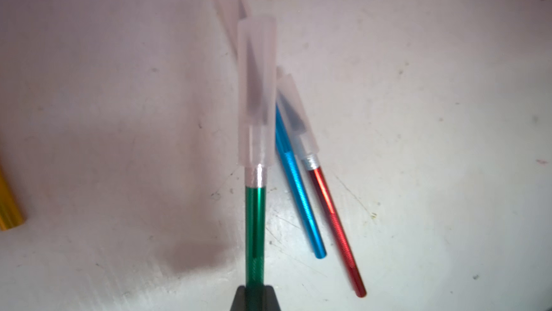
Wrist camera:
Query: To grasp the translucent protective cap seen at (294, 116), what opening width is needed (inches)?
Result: 0.5 inches
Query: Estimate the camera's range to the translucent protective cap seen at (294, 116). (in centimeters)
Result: 10.9 centimeters
